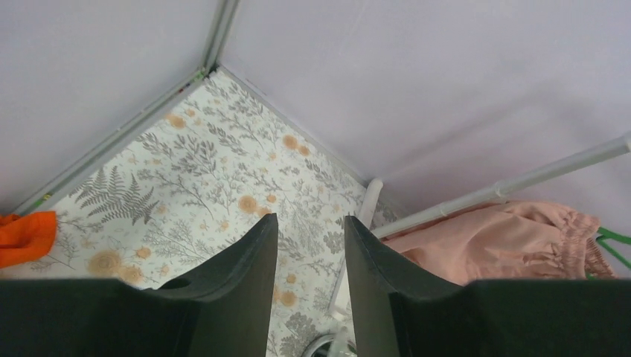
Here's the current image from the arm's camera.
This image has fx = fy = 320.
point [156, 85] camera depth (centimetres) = 63.7
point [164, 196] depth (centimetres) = 58.7
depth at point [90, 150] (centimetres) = 56.0
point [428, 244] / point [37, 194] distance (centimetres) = 65.4
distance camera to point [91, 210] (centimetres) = 52.2
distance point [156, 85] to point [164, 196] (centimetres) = 23.1
